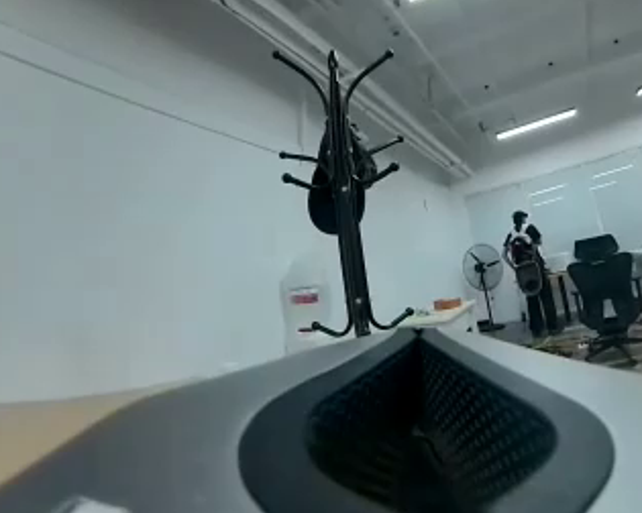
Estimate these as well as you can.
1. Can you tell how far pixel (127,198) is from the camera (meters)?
1.447 meters.
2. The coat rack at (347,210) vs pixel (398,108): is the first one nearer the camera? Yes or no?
Yes.
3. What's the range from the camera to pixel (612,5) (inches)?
64.2 inches.
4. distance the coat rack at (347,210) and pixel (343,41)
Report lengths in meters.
2.624 meters.
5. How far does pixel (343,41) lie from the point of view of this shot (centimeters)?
246.2 centimeters.
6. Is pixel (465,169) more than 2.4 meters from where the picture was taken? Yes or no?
Yes.
